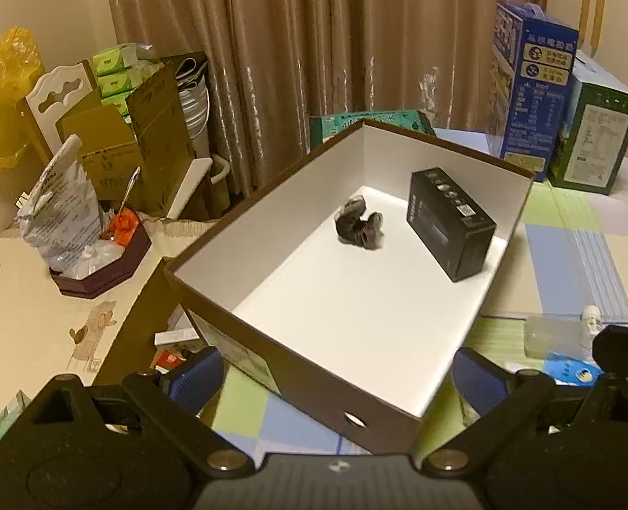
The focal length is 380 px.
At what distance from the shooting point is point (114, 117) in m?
0.87

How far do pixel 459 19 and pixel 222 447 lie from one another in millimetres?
1546

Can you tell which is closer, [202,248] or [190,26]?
[202,248]

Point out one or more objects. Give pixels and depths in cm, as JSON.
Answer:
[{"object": "brown box", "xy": [219, 286], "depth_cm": 38.5}, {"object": "checked cloth", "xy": [596, 259], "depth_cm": 42.6}]

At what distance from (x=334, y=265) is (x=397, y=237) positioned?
97 mm

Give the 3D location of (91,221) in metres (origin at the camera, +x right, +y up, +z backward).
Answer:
(-0.613, 0.092, -0.906)

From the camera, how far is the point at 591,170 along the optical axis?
1.651ft

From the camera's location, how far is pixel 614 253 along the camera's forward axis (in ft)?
1.41

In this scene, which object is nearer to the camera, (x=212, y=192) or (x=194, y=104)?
(x=194, y=104)

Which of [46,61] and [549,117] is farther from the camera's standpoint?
[46,61]

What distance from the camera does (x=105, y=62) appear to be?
103.0cm

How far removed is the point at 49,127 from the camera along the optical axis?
3.114ft

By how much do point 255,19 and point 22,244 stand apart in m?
1.23

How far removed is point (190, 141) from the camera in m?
1.35

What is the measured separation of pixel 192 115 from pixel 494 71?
1.12 meters

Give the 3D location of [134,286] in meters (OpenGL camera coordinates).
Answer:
(-0.441, -0.075, -0.848)

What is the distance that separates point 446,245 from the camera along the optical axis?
419 mm

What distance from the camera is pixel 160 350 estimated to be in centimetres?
68.1
